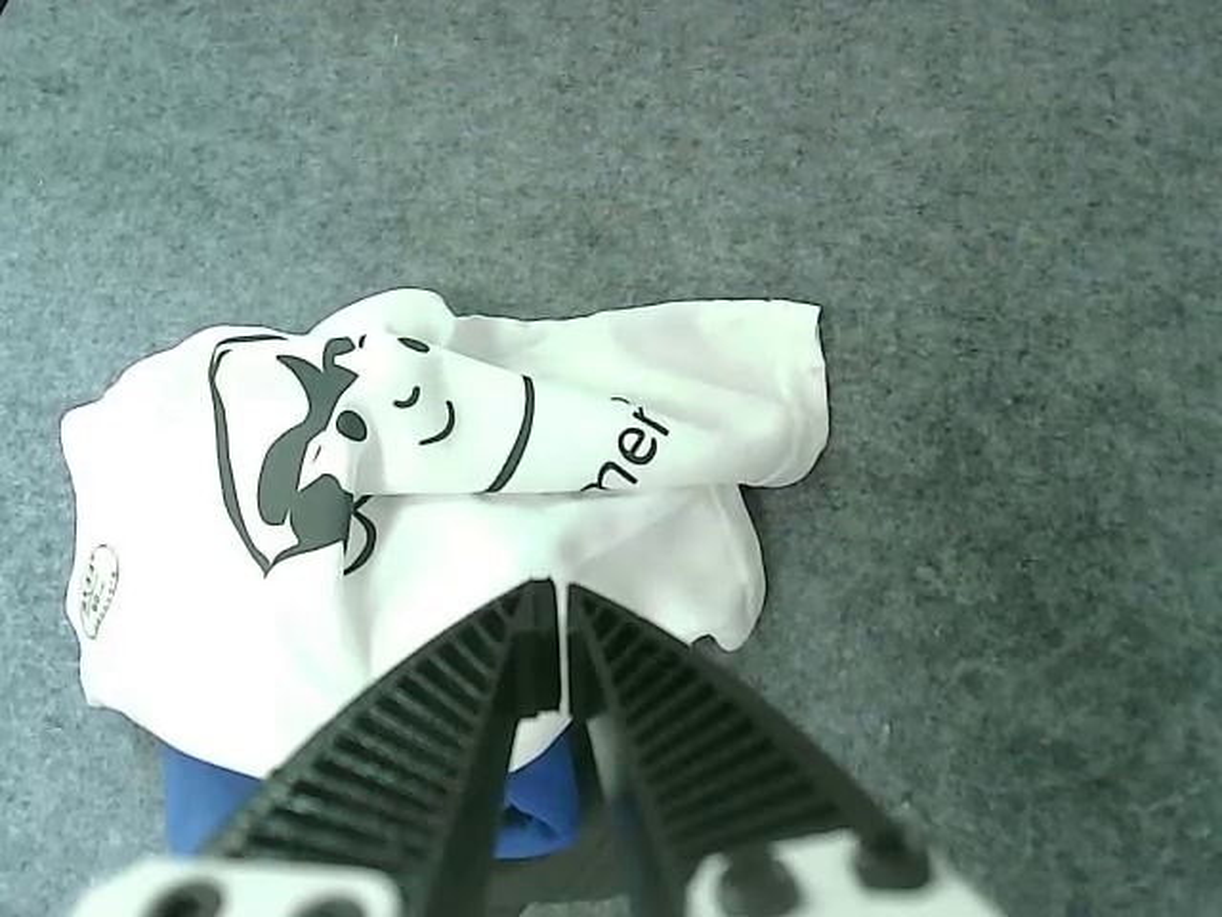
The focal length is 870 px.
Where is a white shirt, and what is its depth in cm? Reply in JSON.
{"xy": [459, 497], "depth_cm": 25.7}
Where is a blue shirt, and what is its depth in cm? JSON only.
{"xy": [526, 822], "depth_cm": 24.1}
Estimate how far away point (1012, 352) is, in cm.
30.9
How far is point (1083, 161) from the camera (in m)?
0.319
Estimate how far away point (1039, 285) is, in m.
0.312
